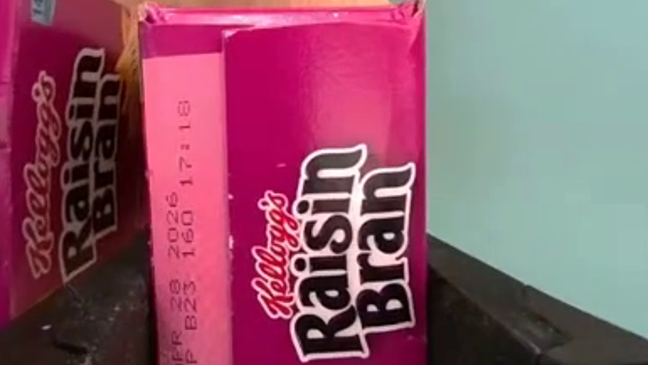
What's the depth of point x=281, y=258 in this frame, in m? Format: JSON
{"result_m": 0.076}

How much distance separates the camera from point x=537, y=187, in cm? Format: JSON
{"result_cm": 25.3}

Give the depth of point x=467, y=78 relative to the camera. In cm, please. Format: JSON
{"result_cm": 24.4}

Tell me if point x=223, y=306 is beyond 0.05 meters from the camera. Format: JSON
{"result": true}

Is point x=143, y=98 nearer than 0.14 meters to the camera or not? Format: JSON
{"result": true}

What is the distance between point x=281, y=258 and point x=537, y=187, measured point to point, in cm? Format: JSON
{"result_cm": 20.2}

